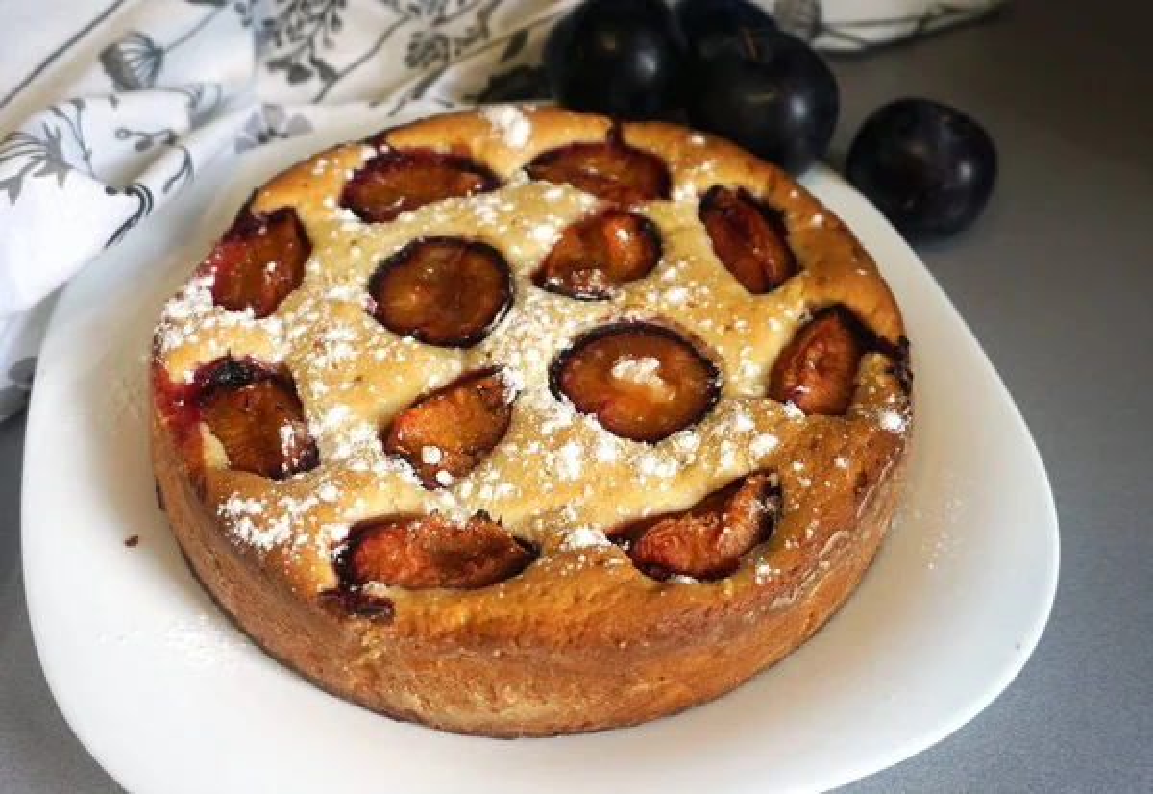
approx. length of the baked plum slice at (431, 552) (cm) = 4.8
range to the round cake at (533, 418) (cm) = 48.7
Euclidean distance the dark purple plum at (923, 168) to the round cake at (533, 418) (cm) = 18.8
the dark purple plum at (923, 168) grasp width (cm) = 4.7
